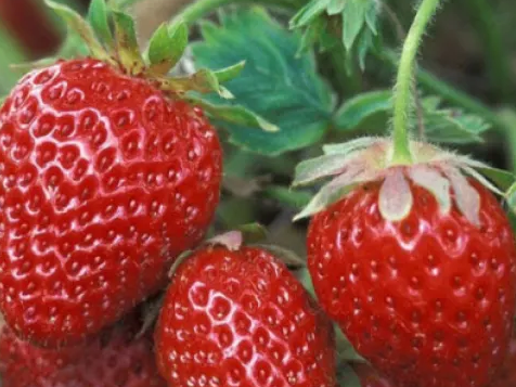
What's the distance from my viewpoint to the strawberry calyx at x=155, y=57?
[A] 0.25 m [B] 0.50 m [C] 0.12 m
A

